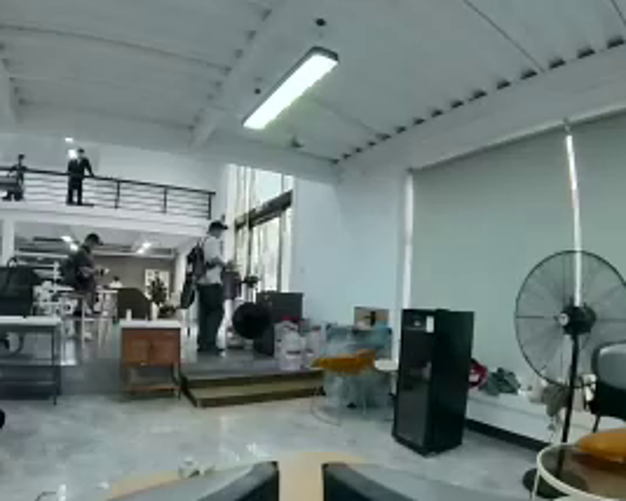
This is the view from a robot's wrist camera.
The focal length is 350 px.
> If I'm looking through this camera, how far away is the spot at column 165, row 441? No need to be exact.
~225 cm
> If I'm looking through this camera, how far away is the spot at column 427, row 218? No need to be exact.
~373 cm
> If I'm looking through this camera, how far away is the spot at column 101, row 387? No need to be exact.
~314 cm
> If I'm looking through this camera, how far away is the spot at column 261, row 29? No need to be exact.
~218 cm
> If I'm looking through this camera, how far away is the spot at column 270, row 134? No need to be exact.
~396 cm
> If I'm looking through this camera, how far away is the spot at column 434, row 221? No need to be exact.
~366 cm
